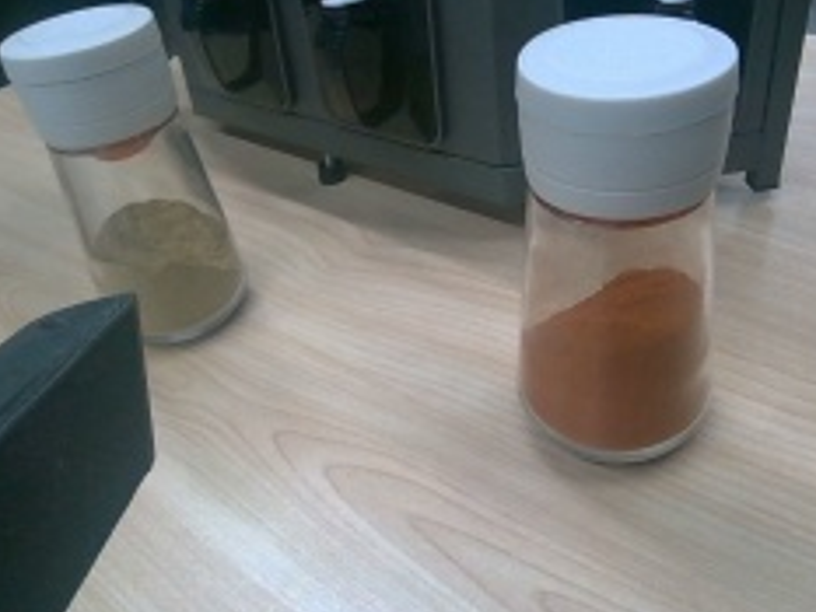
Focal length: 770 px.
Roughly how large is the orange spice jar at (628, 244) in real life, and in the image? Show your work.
True size: about 14.1 cm
Opposite edges: (628, 19), (628, 459)
Size in pixels = 459 - 19 = 440 px
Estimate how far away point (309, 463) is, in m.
0.285
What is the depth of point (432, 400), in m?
0.304
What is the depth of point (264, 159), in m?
0.497
